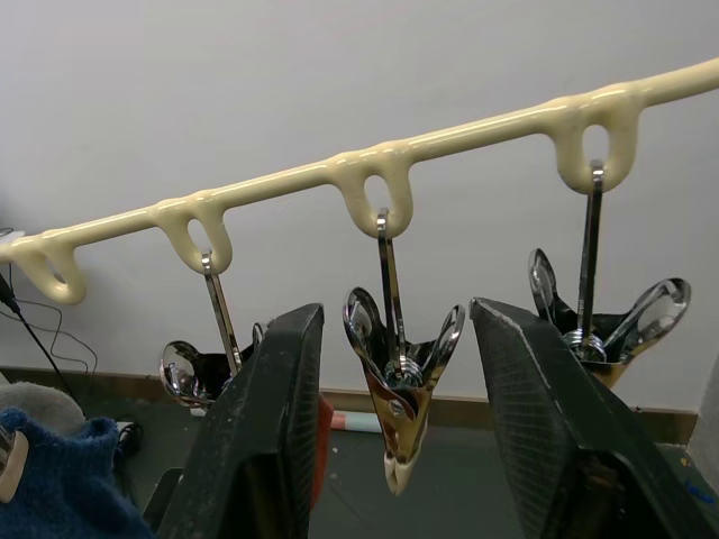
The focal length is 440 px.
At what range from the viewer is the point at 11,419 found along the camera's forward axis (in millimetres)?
167

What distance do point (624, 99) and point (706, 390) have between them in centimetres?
99.5

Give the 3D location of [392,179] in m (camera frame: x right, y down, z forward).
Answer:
(0.009, -0.023, 0.115)

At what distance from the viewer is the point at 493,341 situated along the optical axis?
3.61 inches

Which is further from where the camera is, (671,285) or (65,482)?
(65,482)

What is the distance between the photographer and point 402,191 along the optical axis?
114 millimetres

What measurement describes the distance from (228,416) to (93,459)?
0.176 meters

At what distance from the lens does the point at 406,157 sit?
0.115 m

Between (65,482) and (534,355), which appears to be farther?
(65,482)

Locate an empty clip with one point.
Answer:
[399, 372]

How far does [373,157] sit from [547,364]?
66 millimetres

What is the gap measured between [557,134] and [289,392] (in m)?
0.091

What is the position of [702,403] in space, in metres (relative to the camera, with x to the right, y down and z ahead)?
(0.673, 0.270, 0.843)

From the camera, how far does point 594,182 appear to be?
0.118 m

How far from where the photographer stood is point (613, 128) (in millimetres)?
109

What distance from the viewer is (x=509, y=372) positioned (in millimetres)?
82

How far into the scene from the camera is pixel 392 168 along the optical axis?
0.114 meters
